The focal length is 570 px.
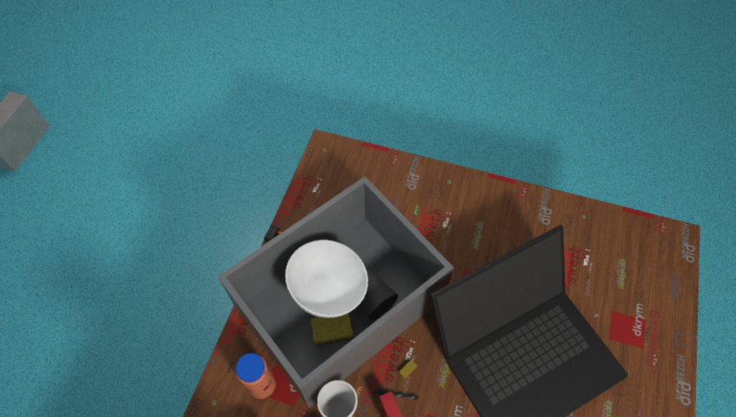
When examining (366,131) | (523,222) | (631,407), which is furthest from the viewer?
(366,131)

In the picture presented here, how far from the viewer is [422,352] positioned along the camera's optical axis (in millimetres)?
1291

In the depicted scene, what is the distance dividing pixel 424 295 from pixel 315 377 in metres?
0.287

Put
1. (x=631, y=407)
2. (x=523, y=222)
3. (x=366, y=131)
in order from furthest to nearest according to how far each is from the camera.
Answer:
(x=366, y=131), (x=523, y=222), (x=631, y=407)

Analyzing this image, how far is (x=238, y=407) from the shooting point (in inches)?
48.54

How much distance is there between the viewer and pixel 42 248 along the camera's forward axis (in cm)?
246.8

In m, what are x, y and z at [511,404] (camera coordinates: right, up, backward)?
(0.307, -0.418, -1.221)

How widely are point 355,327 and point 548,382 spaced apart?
0.441 metres

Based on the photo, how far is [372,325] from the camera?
3.765ft

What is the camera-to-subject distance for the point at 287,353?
1289mm

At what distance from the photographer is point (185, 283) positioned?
7.815 ft

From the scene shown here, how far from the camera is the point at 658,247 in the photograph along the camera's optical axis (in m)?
1.422

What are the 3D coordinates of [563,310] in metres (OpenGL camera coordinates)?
(0.455, -0.237, -1.327)

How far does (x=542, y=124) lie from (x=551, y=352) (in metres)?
1.745

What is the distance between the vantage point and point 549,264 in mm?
1273

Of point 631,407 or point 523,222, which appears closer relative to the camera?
point 631,407

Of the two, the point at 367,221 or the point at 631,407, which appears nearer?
the point at 631,407

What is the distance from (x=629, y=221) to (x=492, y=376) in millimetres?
558

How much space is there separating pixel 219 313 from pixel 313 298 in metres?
1.171

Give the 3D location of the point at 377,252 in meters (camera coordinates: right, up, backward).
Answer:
(0.025, -0.109, -1.416)

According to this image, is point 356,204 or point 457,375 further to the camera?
point 356,204

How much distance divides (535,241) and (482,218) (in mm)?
261

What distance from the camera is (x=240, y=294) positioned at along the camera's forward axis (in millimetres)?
1302
